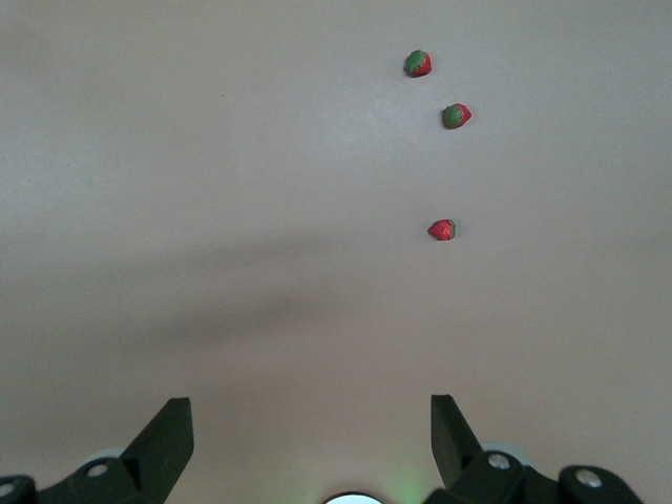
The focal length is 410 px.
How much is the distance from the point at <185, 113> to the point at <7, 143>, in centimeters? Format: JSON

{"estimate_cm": 26.5}

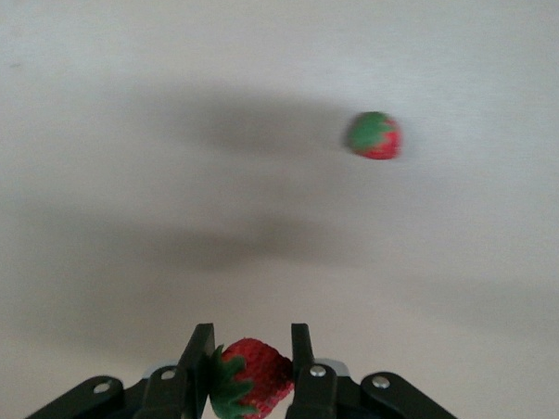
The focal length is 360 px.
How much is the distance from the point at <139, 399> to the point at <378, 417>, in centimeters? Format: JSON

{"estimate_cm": 7.2}

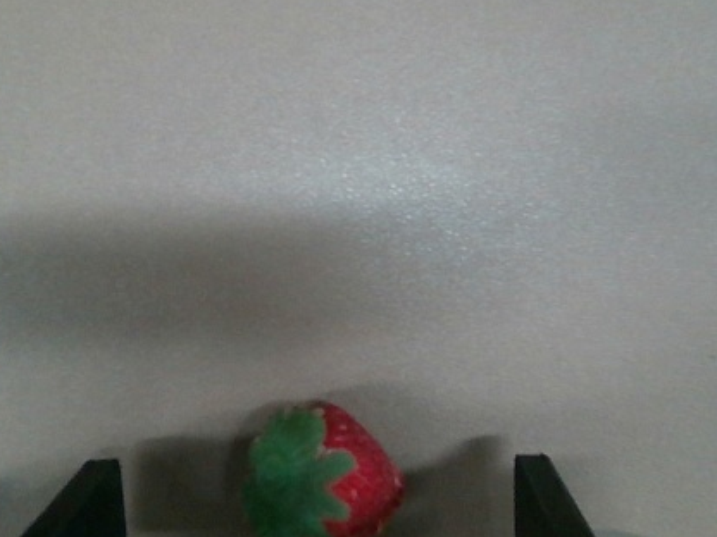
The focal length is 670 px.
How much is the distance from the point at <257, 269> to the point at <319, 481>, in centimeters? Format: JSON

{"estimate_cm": 5.0}

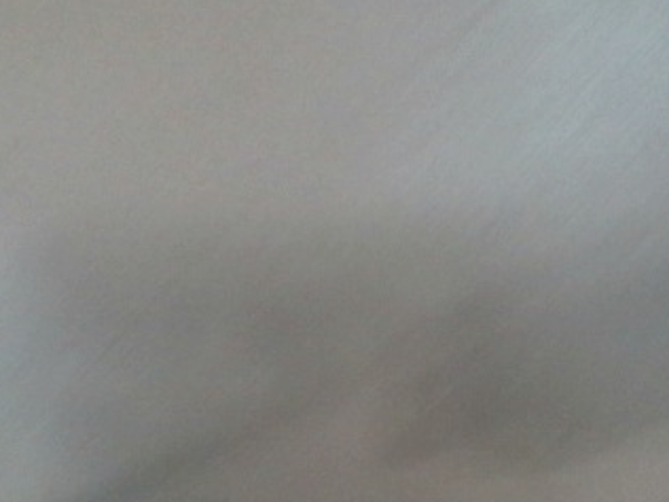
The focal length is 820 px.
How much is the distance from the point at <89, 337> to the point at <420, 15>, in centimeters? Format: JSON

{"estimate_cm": 12.3}

